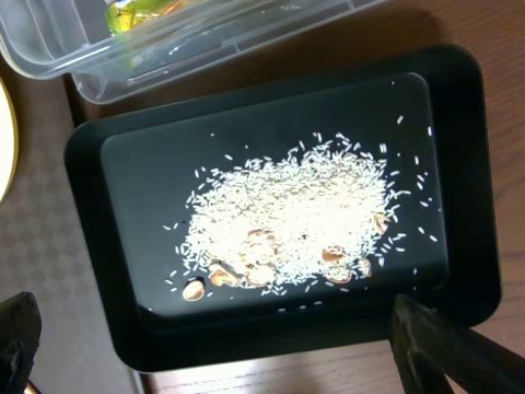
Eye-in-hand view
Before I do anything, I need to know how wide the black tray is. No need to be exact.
about 193 millimetres
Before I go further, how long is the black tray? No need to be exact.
about 274 millimetres
